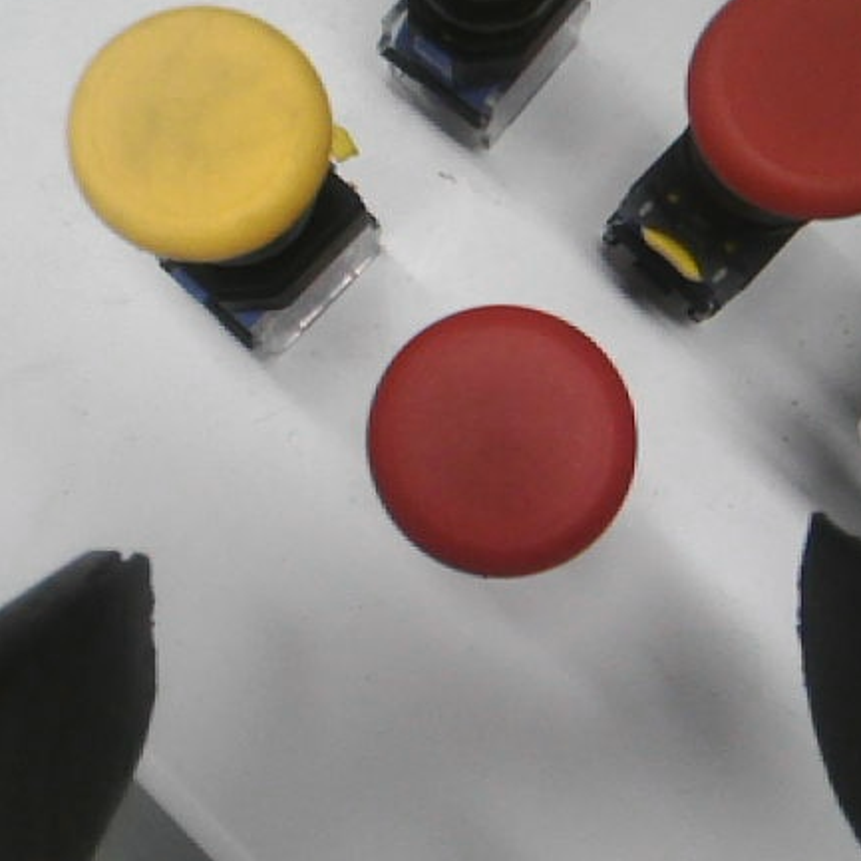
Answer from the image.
**Question:** After a 90-degree clockwise rotation of the image, is the yellow button at column 201, row 112 positioned below or above the red button at column 502, row 432?
(A) above
(B) below
**Answer:** A

**Question:** In standard pixel coordinates, does the yellow button at column 201, row 112 have a smaller x-coordinate than the red button at column 502, row 432?
(A) no
(B) yes
**Answer:** B

**Question:** Picture a shutter sliding down over the image from the top. Which gets covered first: the yellow button at column 201, row 112 or the red button at column 502, row 432?
(A) the yellow button
(B) the red button
**Answer:** A

